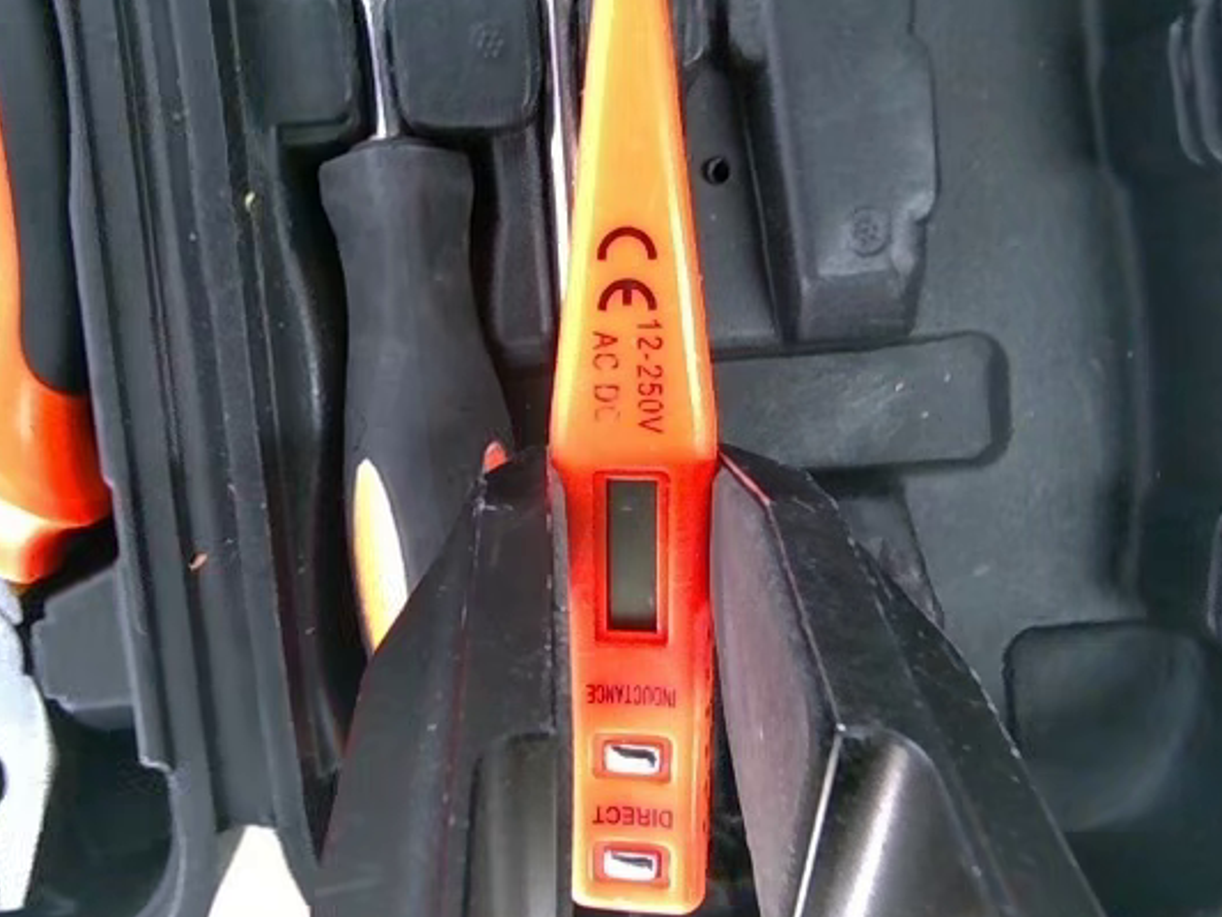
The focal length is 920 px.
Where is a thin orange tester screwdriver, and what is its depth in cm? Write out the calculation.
Pixel: (632, 394)
Endpoints: (554, 395), (713, 395)
Size in pixels = 713 − 554 = 159 px
True size ≈ 1.6 cm
Depth = focal length × true size ÷ size in pixels = 920 × 1.6 ÷ 159 = 9.3 cm
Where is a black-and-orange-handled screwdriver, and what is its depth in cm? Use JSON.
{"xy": [428, 426], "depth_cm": 10.8}
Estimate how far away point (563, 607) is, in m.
0.070
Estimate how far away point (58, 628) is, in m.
0.112
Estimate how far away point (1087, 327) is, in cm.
12.9
